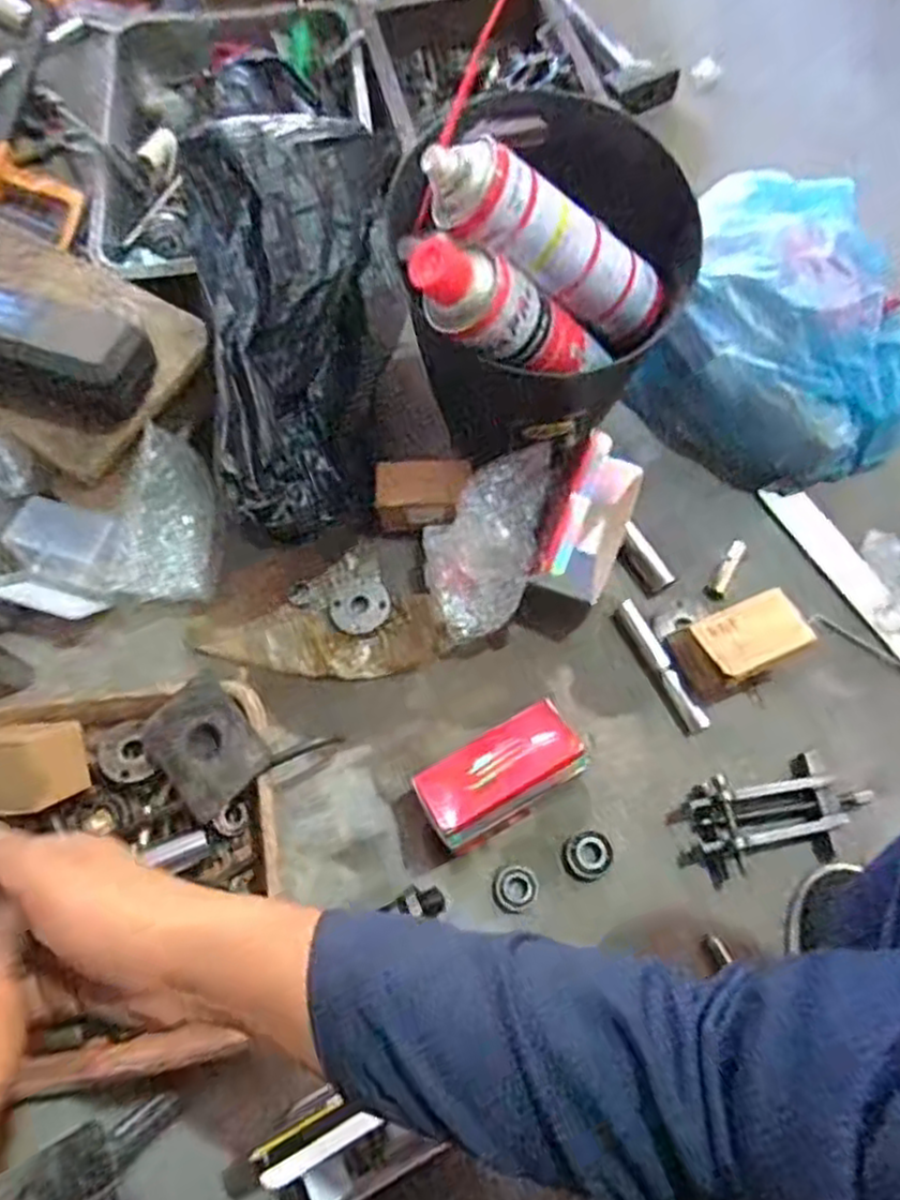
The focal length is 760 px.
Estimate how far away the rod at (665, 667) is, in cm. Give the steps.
Endpoints: (619, 603), (701, 732)
Actual size ≈ 13.7 cm
Size in pixels = sqrt((701 - 619)^2 + (732 - 603)^2) = 153 px
Depth = focal length * actual size / size in pixels = 760 * 13.7 / 153 = 68.1 cm
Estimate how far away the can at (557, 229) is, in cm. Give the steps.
Endpoints: (423, 153), (662, 313)
Actual size ≈ 21.1 cm
Size in pixels = sqrt((662 - 423)^2 + (313 - 153)^2) = 288 px
Depth = focal length * actual size / size in pixels = 760 * 21.1 / 288 = 55.7 cm
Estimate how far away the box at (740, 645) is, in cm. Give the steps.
Endpoints: (679, 674), (801, 613)
Actual size ≈ 11.9 cm
Size in pixels = sqrt((801 - 679)^2 + (674 - 613)^2) = 136 px
Depth = focal length * actual size / size in pixels = 760 * 11.9 / 136 = 66.5 cm
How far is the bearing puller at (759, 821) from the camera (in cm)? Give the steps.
Endpoints: (679, 853), (867, 805)
Actual size ≈ 16.0 cm
Size in pixels = sqrt((867 - 679)^2 + (853 - 805)^2) = 194 px
Depth = focal length * actual size / size in pixels = 760 * 16.0 / 194 = 62.7 cm
